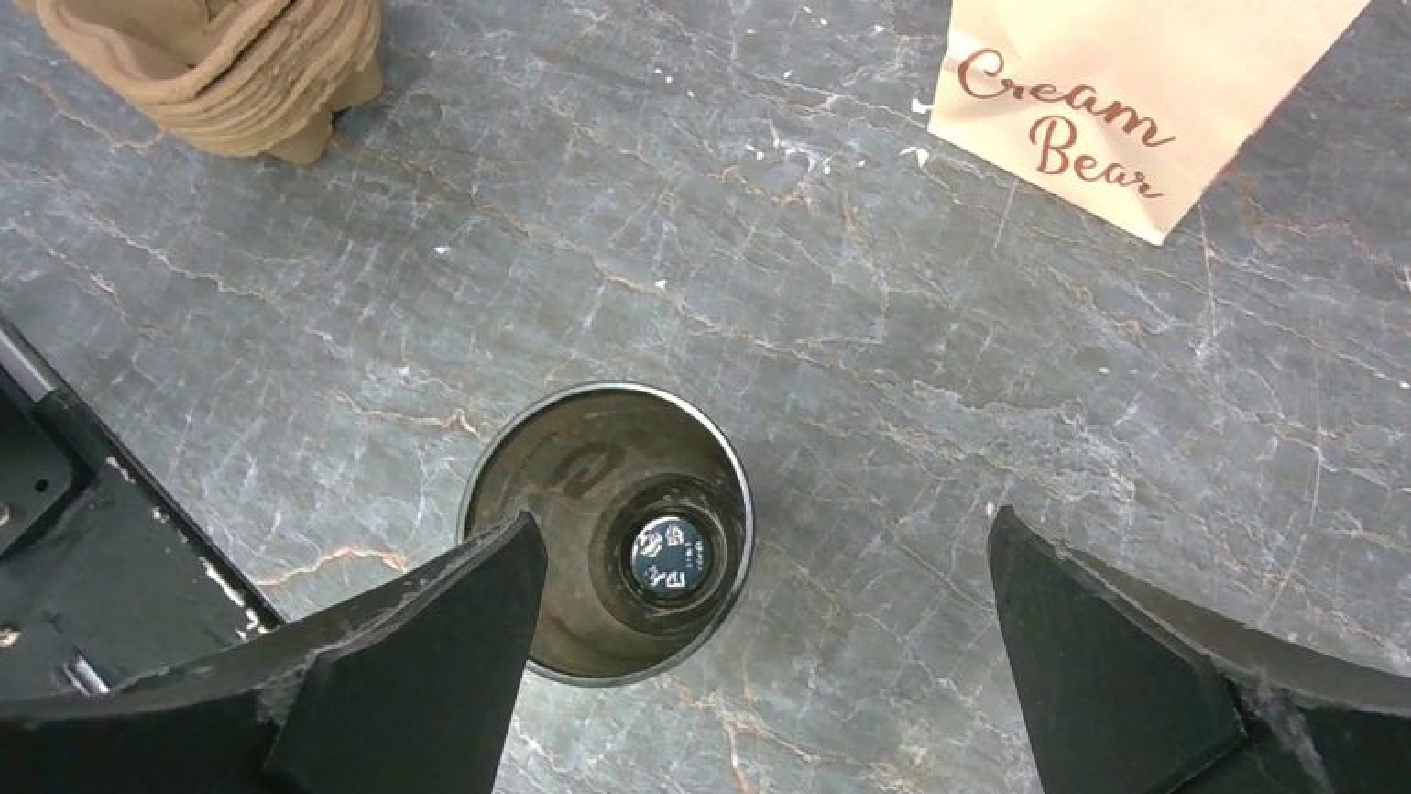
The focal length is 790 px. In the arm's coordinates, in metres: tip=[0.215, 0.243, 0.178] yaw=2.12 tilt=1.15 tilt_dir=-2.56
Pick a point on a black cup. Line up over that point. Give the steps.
Black cup: at (609, 532)
Spot straight below the gripper: (807, 593)
Error right in the picture ≈ -0.074 m
Error up in the picture ≈ 0.022 m
Picture right, in the arm's axes = (cos(yaw), sin(yaw)) = (cos(2.12), sin(2.12)) = (-0.522, 0.853)
Picture up, in the arm's axes = (-sin(yaw), cos(yaw)) = (-0.853, -0.522)
Move = error right × picture right + error up × picture up = -0.074 × (-0.522, 0.853) + 0.022 × (-0.853, -0.522) = (0.020, -0.075) m
New position = tip + move = (0.215, 0.243) + (0.020, -0.075) = (0.235, 0.168) m
Length of the move = √(0.020² + (-0.075)²) = 0.078 m
Already lined up (within 0.02 m)? 0.078 ≥ 0.02, so no
